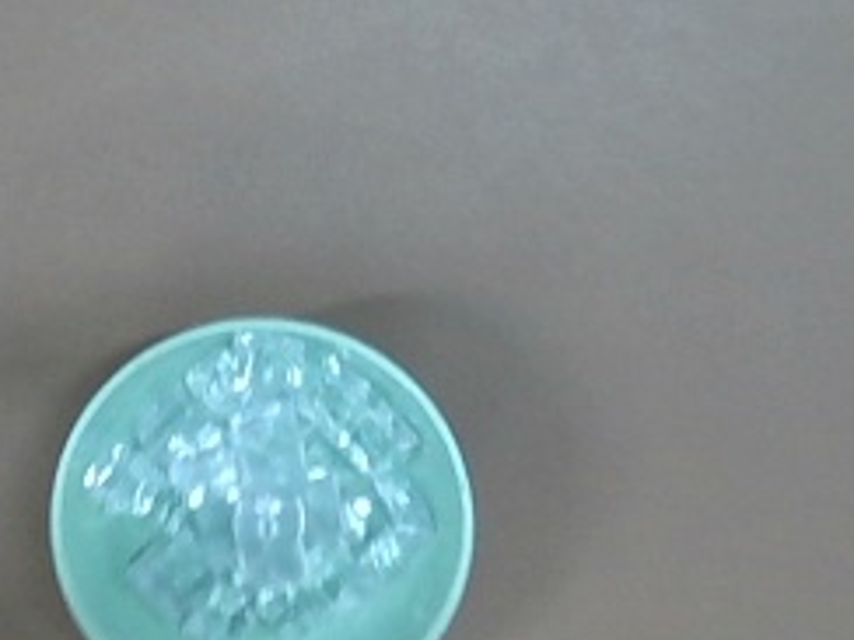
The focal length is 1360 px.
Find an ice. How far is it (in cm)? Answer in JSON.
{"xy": [264, 480], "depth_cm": 45.6}
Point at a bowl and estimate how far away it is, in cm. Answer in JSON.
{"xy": [110, 603], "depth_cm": 45.4}
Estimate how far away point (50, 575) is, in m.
0.490
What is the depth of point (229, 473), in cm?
45.6
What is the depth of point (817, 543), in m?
0.479
